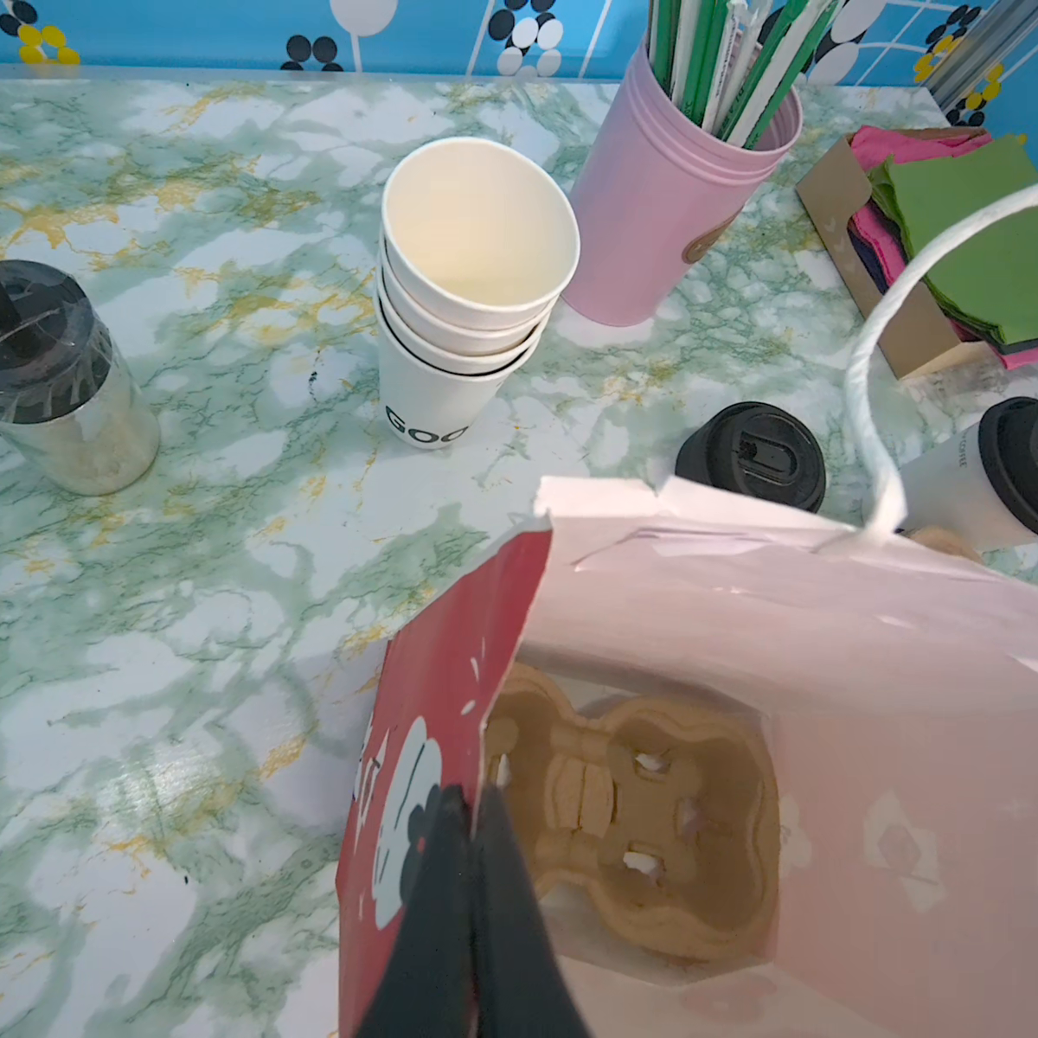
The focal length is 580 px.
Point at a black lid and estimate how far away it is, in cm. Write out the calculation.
Pixel: (756, 456)
Opposite edges: (693, 433), (824, 466)
Size in the image = sqrt((824 - 693)^2 + (466 - 433)^2) = 135 px
Physical size ≈ 8.7 cm
Depth = focal length * physical size / size in the image = 580 * 8.7 / 135 = 37.4 cm
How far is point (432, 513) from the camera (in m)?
0.373
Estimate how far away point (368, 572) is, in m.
0.351
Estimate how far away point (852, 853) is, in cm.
24.8
